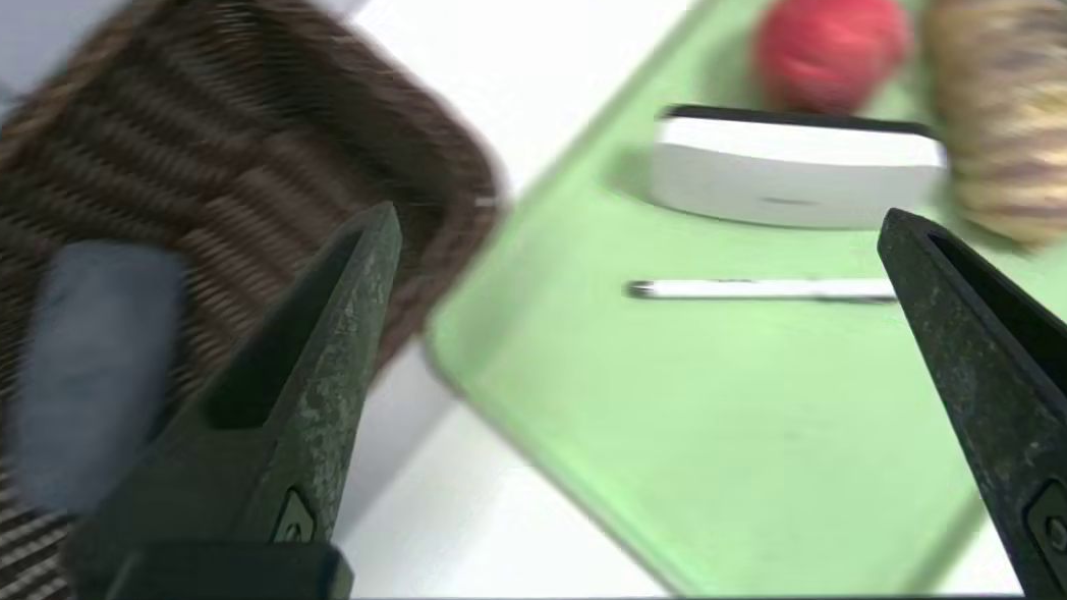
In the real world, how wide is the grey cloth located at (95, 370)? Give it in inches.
2.5 inches.
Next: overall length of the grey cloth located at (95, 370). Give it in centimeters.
12.2 centimeters.
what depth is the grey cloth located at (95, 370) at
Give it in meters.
0.297 meters.
